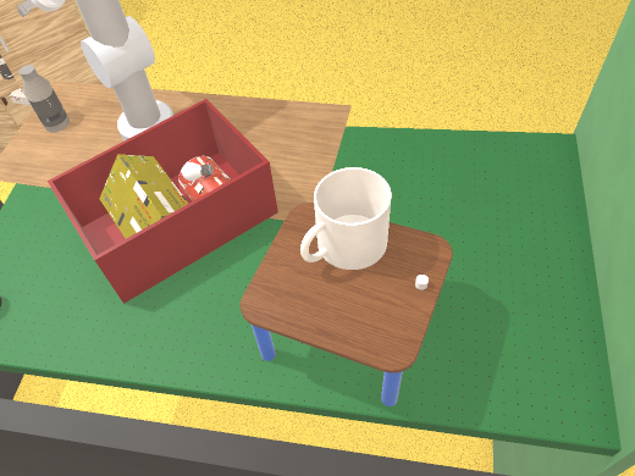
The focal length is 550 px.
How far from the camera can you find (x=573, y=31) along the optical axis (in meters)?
2.40

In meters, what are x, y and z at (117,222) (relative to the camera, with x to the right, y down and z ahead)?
(-0.324, -0.025, 0.873)

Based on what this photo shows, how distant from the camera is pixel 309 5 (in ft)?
8.73

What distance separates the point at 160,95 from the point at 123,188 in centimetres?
38.4

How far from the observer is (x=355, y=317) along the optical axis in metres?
0.66

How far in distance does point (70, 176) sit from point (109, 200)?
0.07 m

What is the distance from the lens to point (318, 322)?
662mm

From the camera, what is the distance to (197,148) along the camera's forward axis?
1007mm

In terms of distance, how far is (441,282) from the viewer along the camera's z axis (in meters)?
0.69

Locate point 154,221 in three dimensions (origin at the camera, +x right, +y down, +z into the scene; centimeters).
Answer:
(-24.5, -2.5, 81.2)

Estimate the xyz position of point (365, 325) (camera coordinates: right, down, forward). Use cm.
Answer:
(5.7, 10.5, 65.7)

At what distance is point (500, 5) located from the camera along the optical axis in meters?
2.54

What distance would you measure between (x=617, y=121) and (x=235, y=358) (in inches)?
25.35

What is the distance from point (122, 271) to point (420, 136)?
1.918ft

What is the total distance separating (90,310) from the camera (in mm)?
848

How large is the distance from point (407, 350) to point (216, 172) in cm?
45.8

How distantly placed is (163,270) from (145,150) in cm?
22.1

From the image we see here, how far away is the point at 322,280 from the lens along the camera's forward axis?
2.296ft
